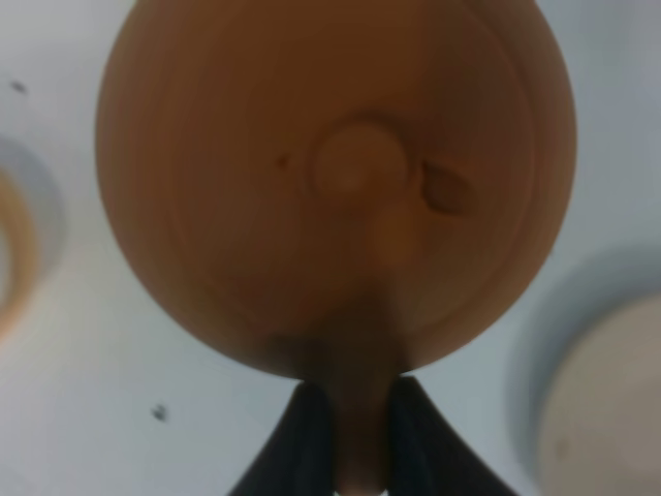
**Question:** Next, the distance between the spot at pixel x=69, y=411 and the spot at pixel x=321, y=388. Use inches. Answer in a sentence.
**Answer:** They're about 5.3 inches apart.

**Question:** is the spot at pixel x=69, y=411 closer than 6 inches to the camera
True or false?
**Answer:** False

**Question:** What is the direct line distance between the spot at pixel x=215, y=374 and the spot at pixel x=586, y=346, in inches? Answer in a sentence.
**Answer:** I'd say 5.5 inches.

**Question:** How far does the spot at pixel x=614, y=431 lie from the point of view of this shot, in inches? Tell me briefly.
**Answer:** Maybe 9.7 inches.

